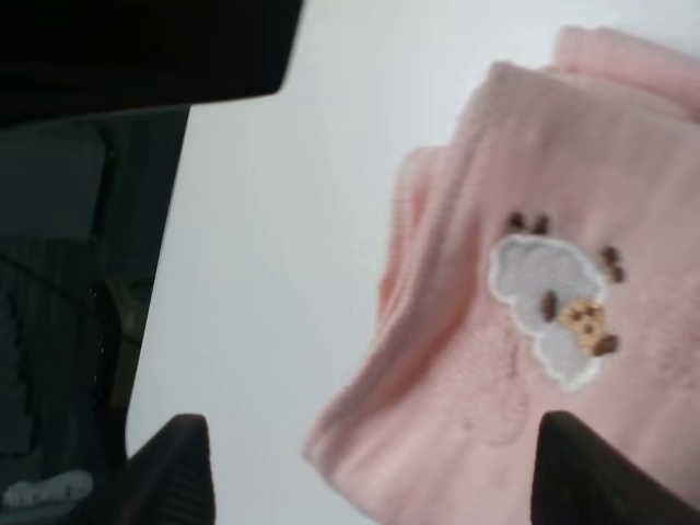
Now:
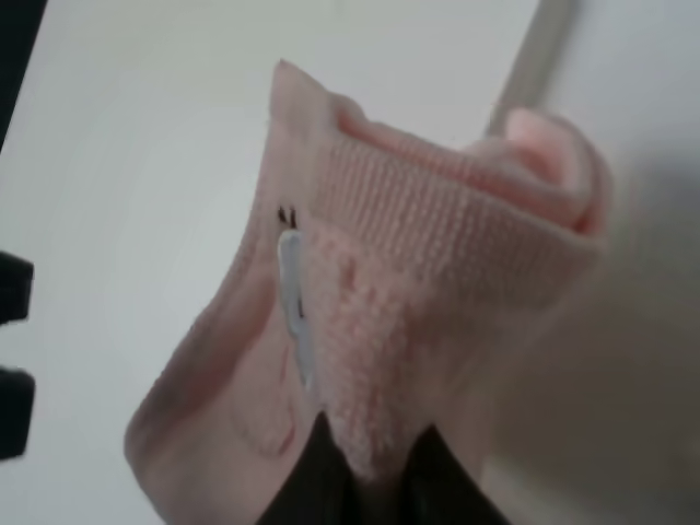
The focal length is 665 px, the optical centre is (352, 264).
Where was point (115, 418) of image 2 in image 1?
[381, 213]
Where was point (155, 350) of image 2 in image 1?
[438, 108]
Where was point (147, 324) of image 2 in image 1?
[424, 71]
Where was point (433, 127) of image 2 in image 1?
out of view
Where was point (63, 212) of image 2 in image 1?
out of view
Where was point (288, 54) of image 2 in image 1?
out of view
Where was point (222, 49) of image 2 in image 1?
out of view
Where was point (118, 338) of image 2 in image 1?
[382, 101]
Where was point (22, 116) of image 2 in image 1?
out of view
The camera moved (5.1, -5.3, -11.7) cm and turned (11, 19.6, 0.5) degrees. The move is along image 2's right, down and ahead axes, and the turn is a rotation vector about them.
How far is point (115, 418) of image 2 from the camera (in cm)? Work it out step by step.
In image 1: (381, 213)
Lens distortion: small
Without the rotation = (381, 213) rotated by (-11, -19.6, -0.5) degrees = (146, 344)
Disparity in y = 344 - 418 = -74 px
Pixels from centre = 344 - 264 = 80 px
Depth = (focal length · move down - pixels from centre · move ahead) / disparity = (665 · (-5.3) - 80 · (-11.7)) / (-74) = (-3524.5 - (-936)) / (-74) = -2588.5 / (-74) = 35.0 cm
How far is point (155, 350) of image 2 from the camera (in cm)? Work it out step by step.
In image 1: (438, 108)
Lens distortion: small
Without the rotation = (438, 108) rotated by (-11, -19.6, -0.5) degrees = (207, 239)
Disparity in y = 239 - 350 = -111 px
Pixels from centre = 239 - 264 = -25 px
Depth = (focal length · move down - pixels from centre · move ahead) / disparity = (665 · (-5.3) - (-25) · (-11.7)) / (-111) = (-3524.5 - 292.5) / (-111) = -3817 / (-111) = 34.4 cm
